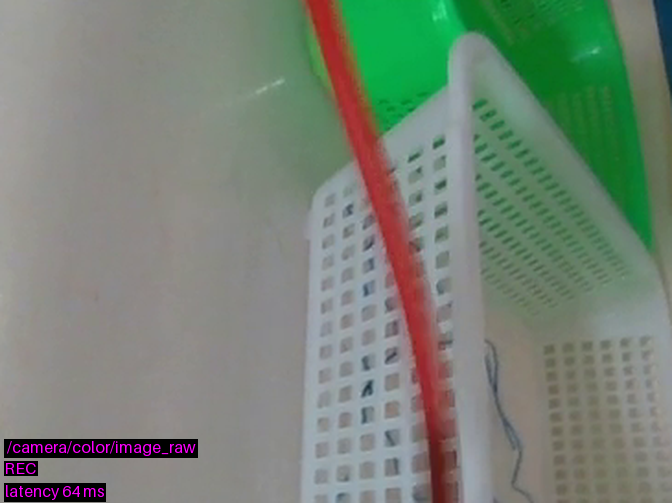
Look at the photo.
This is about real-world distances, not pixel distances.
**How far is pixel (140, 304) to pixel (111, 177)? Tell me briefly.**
The straight-line distance between pixel (140, 304) and pixel (111, 177) is 4.7 cm.

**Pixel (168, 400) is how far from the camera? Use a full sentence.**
Relative to the camera, pixel (168, 400) sits at a depth of 26.1 cm.

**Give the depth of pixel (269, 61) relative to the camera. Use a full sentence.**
Seen from the camera, pixel (269, 61) lies at a depth of 36.2 cm.

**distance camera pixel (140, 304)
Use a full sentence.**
The distance from the camera to pixel (140, 304) comes out to 26.1 cm.

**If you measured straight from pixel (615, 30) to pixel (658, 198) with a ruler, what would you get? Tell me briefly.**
From pixel (615, 30) to pixel (658, 198) it is 15.3 cm.

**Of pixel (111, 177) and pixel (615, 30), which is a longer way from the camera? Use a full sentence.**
In terms of distance to the camera, between pixel (111, 177) and pixel (615, 30) the larger belongs to pixel (615, 30).

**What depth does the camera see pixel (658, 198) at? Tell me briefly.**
Along the camera's viewing axis, pixel (658, 198) is 62.0 cm out.

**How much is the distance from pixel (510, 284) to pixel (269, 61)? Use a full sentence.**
The actual distance between pixel (510, 284) and pixel (269, 61) is close to 23.0 cm.

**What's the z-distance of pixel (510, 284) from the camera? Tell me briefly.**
The camera sees pixel (510, 284) at a depth of 49.0 cm.

